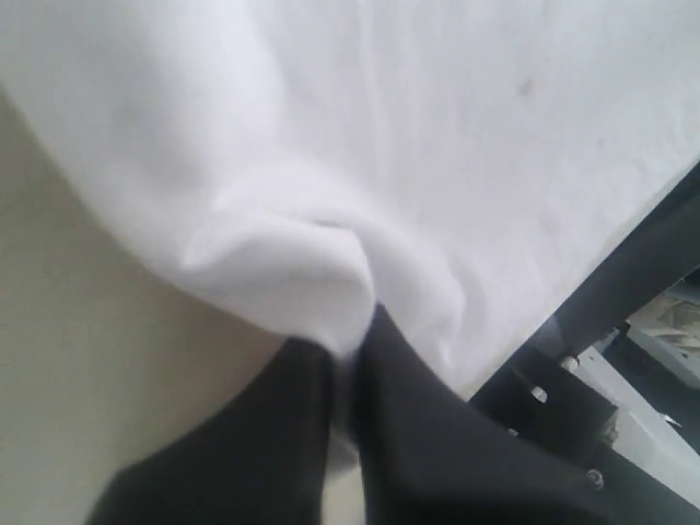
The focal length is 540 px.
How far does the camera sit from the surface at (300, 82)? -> 113 mm
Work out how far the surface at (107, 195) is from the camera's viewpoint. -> 98 mm
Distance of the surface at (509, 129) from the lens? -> 164 mm
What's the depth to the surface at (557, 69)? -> 167 mm
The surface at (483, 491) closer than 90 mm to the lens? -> yes
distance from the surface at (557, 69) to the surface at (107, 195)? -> 135 mm
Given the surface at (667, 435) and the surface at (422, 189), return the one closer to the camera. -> the surface at (422, 189)
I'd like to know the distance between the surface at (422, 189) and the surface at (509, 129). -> 37 mm
